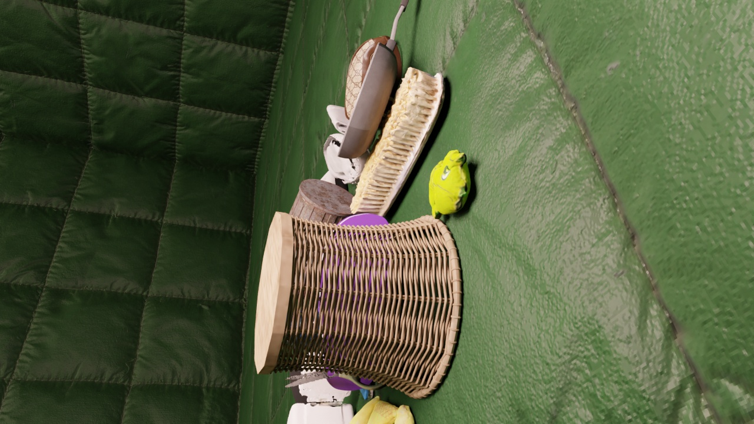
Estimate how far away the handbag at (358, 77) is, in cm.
94.9
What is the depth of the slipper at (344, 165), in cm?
99.4
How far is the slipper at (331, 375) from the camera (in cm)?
84.5
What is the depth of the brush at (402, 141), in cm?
78.3
